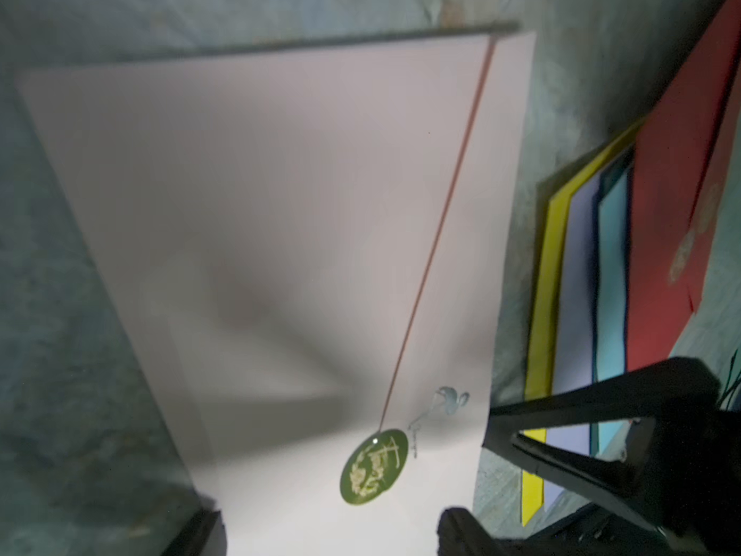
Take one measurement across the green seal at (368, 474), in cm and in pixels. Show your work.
True size: about 3.0 cm
Edges: (347, 502), (401, 431)
Size in pixels = sqrt((401 - 347)^2 + (502 - 431)^2) = 89 px
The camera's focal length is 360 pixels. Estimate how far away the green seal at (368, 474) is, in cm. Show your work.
Distance from the camera = focal length * true size / size in pixels = 360 * 3.0 / 89 = 12.1 cm
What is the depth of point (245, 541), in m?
0.107
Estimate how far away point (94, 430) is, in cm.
7.2
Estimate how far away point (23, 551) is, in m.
0.074
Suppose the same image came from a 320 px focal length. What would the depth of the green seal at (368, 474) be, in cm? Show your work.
Distance from the camera = focal length * true size / size in pixels = 320 * 3.0 / 89 = 10.8 cm
